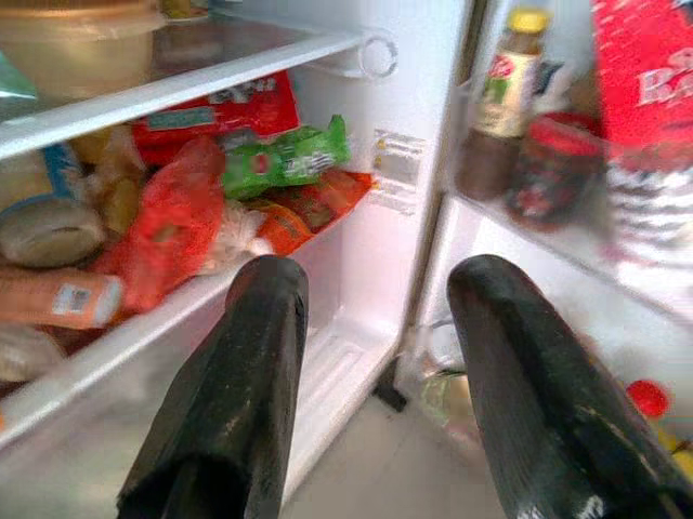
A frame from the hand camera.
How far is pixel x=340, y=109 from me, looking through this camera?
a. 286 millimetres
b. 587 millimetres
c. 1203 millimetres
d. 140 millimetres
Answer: b. 587 millimetres
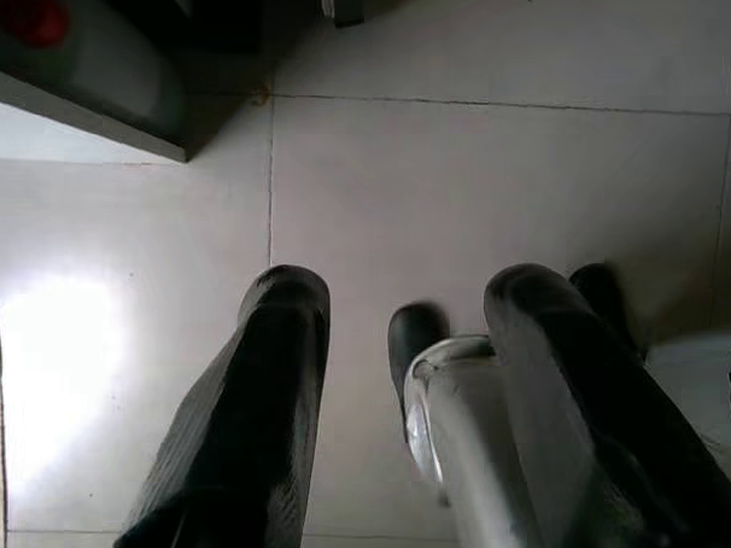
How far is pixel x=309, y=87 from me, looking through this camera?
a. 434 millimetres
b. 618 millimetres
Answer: b. 618 millimetres
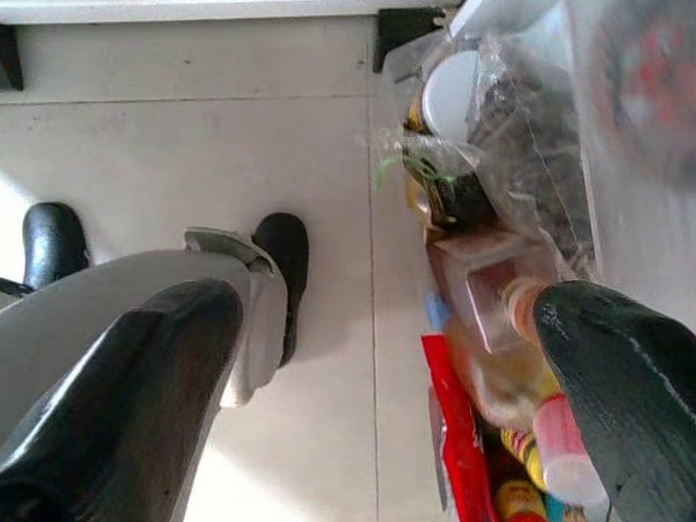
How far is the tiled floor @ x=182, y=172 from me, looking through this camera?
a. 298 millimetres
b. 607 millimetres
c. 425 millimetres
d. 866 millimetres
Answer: b. 607 millimetres
